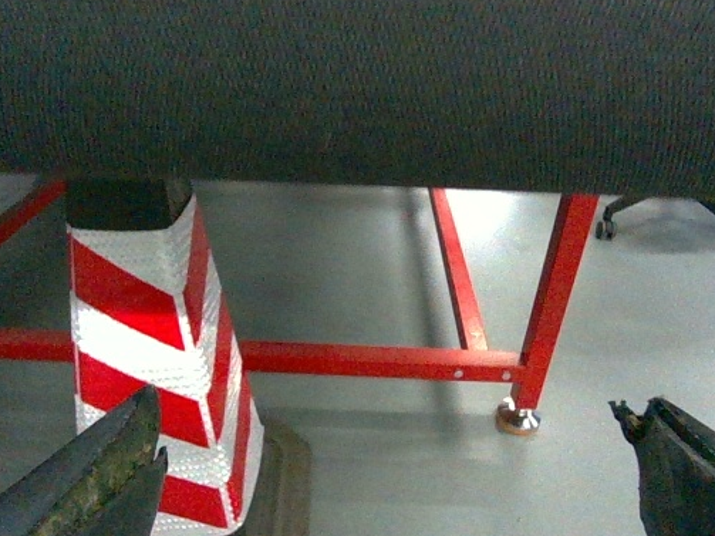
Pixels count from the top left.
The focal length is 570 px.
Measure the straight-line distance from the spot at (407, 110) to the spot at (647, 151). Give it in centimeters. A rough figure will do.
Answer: I get 6 centimeters.
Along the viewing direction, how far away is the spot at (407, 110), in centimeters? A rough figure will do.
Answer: It's roughly 13 centimeters from the lens.
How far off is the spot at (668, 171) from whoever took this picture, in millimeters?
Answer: The camera is 140 millimeters from the spot at (668, 171).
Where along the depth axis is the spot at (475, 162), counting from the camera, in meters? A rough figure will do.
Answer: Roughly 0.14 meters.
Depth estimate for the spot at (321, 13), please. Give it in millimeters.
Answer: The depth is 117 millimeters.
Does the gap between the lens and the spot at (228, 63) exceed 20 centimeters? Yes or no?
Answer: no
